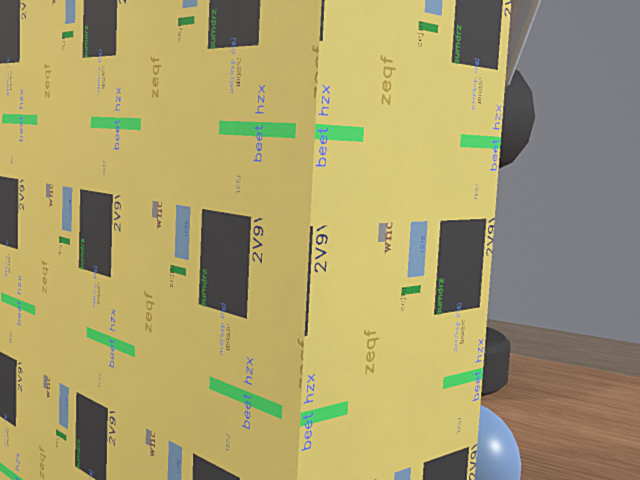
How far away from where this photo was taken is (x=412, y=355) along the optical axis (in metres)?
0.171

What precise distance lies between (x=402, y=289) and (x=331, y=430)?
0.031 m

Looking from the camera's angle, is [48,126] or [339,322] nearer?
[339,322]

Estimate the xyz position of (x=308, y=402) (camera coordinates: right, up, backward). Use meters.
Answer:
(-0.002, -0.029, -0.152)

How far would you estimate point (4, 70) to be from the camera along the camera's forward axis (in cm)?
23.7

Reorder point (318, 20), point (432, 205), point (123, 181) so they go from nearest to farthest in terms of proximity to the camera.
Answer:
point (318, 20), point (432, 205), point (123, 181)

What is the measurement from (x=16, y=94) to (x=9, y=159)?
19 millimetres

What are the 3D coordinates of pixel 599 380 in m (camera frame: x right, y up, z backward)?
(0.214, -0.107, -0.643)

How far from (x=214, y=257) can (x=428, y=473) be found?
0.065 m

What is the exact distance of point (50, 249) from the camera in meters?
0.221

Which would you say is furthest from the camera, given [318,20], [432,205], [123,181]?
[123,181]

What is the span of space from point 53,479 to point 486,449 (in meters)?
0.197

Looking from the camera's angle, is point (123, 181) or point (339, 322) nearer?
point (339, 322)

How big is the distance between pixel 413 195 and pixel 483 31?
3.9 centimetres

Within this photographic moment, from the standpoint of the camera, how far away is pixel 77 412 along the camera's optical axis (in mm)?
213

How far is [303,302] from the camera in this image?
0.489ft

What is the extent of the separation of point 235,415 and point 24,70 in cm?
12.0

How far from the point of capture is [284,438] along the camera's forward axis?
0.155 meters

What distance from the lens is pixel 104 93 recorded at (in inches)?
7.74

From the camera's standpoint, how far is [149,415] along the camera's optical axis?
188 mm

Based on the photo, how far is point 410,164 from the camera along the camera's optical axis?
16.3cm

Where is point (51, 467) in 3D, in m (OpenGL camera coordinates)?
(-0.072, -0.061, -0.226)

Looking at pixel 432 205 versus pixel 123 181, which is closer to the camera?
pixel 432 205
